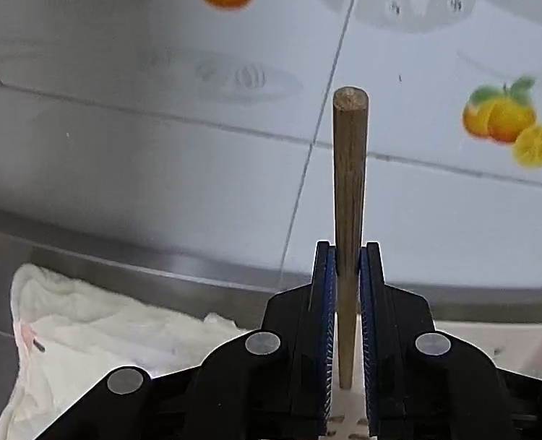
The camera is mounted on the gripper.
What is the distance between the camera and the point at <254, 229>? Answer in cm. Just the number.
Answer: 33.5
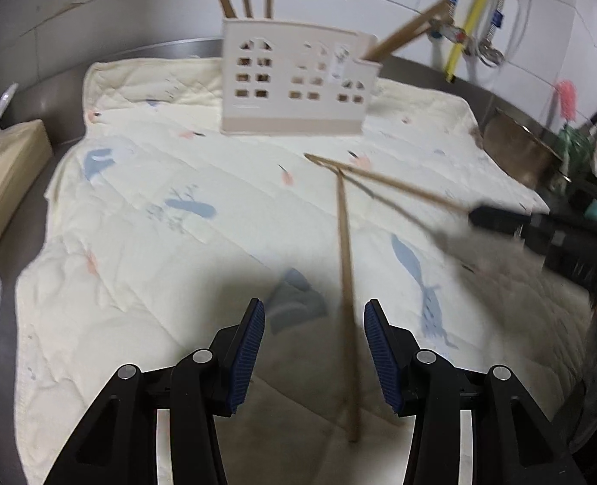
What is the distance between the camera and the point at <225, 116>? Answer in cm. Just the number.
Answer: 28.0
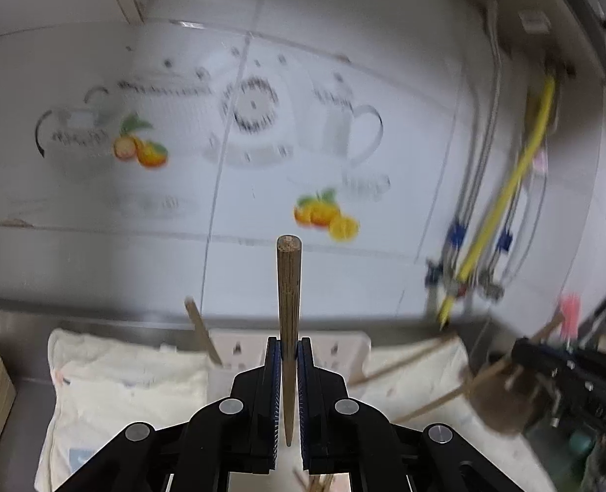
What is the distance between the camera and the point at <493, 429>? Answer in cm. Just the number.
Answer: 38.8
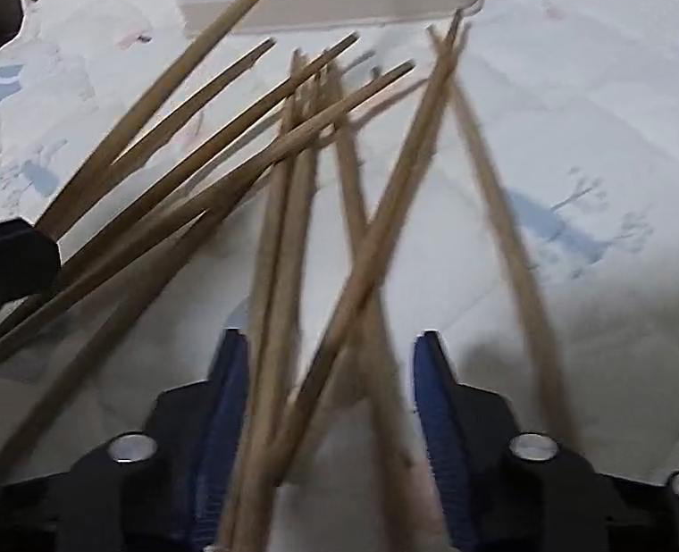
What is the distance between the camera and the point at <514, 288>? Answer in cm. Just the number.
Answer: 17.0
